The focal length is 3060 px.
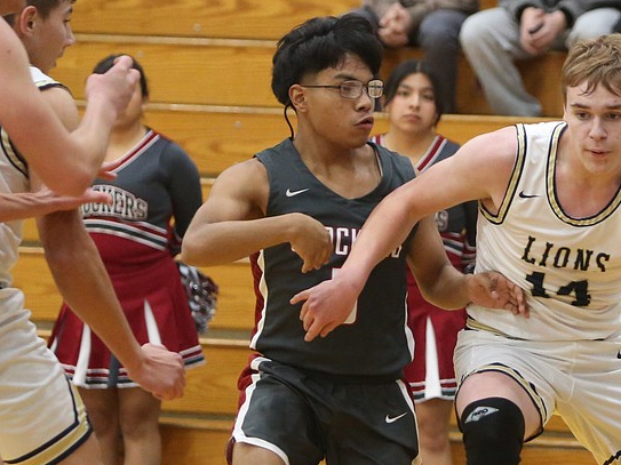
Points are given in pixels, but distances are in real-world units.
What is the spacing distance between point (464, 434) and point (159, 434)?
18.9 feet

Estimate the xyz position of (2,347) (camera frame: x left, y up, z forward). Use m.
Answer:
(0.73, -0.28, 7.31)

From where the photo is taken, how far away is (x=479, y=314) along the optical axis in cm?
880

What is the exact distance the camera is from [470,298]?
27.9 ft

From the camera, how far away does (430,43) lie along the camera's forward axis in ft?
53.1

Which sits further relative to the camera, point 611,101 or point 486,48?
point 486,48

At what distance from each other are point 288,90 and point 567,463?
531cm

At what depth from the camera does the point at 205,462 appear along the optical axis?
1398 cm

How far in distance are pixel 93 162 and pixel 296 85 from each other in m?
2.17

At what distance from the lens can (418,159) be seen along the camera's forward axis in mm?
13208

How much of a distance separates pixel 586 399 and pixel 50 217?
210 cm

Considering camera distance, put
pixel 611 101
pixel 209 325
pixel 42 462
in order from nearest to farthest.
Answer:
pixel 42 462, pixel 611 101, pixel 209 325

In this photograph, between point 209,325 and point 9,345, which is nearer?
point 9,345

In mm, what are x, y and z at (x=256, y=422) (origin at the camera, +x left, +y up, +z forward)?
(135, -478, 7708)

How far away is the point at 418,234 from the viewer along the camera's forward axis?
27.6 feet

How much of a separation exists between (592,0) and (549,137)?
779 cm

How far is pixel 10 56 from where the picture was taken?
5880 mm

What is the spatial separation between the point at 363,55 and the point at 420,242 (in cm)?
55

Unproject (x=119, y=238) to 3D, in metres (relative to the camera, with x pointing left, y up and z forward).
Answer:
(0.84, -0.03, 13.47)

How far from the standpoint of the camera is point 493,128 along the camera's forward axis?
50.5 feet

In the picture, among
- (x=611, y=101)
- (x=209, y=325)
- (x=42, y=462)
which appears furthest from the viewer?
(x=209, y=325)

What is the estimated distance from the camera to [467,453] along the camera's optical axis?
8.10 metres

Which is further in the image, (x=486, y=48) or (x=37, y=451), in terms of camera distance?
(x=486, y=48)
